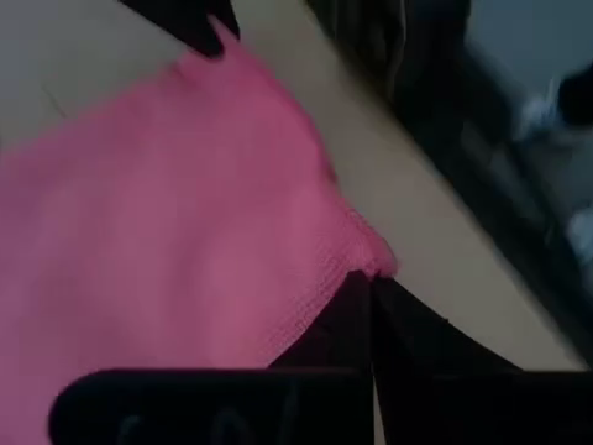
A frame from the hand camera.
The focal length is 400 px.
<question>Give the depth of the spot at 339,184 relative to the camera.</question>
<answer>155 mm</answer>
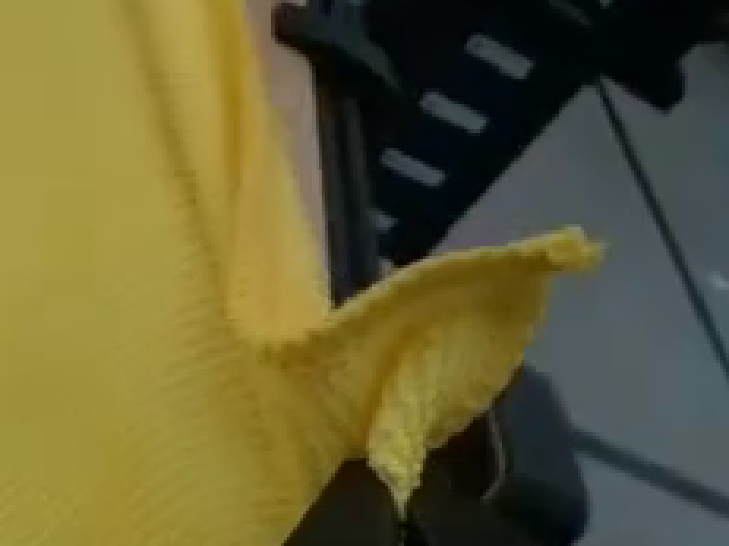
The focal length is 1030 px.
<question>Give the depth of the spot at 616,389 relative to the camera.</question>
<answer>2092 mm</answer>
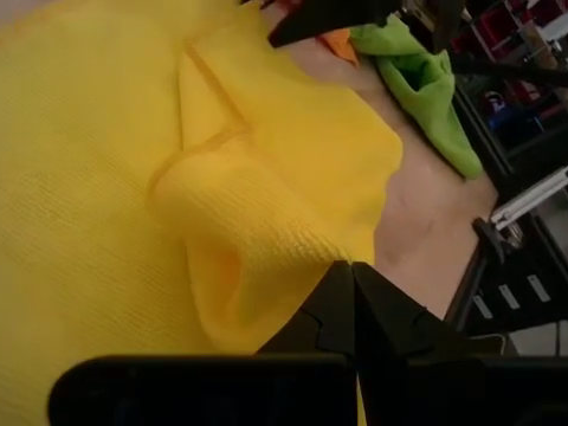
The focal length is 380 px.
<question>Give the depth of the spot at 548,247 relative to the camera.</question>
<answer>531 mm</answer>
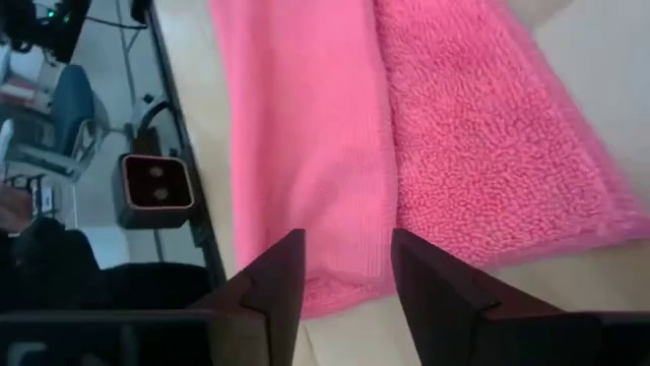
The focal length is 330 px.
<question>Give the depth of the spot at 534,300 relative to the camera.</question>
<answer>63 mm</answer>
